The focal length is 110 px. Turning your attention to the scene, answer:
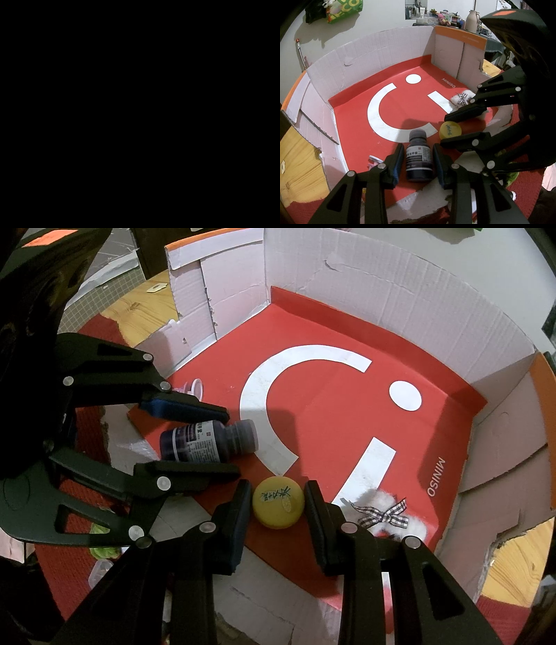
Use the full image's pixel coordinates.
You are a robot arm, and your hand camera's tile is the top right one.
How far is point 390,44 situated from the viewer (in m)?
0.166

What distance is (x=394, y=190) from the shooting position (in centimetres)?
10.4

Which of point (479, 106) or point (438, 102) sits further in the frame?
point (438, 102)

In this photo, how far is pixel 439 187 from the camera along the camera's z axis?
8.7cm

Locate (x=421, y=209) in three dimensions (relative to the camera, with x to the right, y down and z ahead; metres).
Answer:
(0.003, 0.081, 0.069)

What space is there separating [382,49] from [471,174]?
0.764ft

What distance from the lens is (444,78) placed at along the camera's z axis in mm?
224

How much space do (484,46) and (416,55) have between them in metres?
0.154

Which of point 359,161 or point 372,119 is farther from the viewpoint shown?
point 372,119

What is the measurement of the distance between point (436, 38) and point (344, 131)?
0.919ft

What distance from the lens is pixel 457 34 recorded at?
0.497ft

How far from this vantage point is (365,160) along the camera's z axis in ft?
0.415

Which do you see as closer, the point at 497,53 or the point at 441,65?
the point at 441,65

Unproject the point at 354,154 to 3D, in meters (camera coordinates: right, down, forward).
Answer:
(-0.094, 0.052, 0.130)

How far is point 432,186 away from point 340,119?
18.9 centimetres

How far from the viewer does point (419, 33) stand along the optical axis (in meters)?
0.176

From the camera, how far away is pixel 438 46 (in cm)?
21.1

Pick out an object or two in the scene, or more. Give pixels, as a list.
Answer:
- shelf clutter (435,14)
